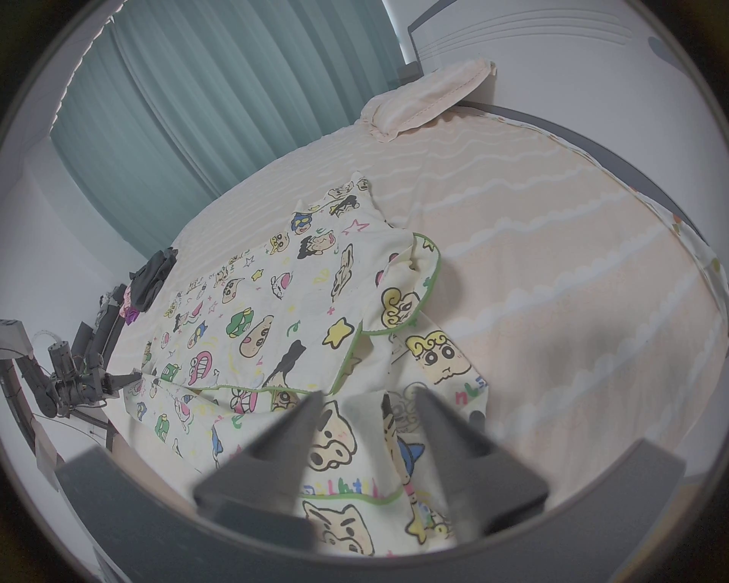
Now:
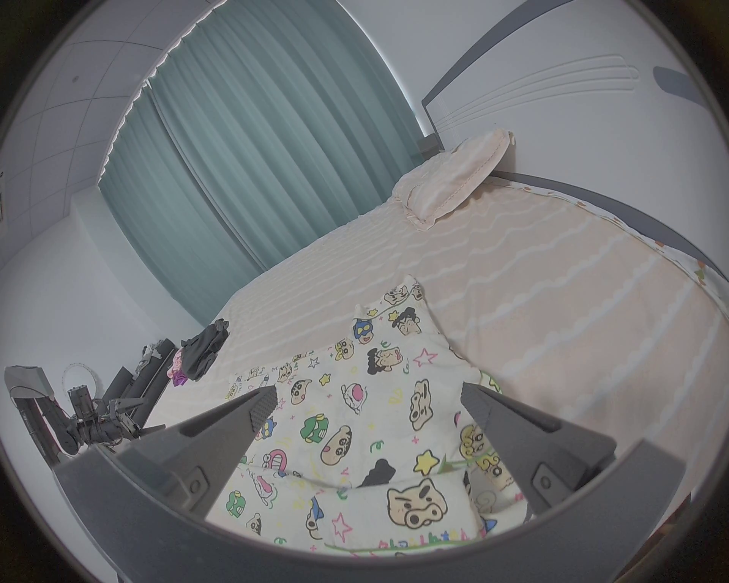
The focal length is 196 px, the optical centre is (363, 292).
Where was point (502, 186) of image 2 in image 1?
[476, 115]
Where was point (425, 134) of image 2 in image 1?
[406, 62]
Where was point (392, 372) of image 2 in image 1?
[322, 255]
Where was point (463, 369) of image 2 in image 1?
[393, 230]
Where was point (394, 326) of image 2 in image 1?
[333, 214]
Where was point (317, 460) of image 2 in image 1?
[235, 352]
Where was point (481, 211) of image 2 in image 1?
[448, 129]
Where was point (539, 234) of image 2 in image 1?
[503, 149]
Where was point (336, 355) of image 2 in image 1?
[271, 250]
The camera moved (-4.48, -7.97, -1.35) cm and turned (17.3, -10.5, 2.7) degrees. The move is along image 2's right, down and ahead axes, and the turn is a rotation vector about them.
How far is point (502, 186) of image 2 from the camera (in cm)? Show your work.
Same point in image 1: (476, 115)
Lens distortion: too large to triangulate
Depth ≈ 52.8 cm
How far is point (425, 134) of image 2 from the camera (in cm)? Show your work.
Same point in image 1: (406, 62)
Lens distortion: too large to triangulate
Depth ≈ 114.4 cm
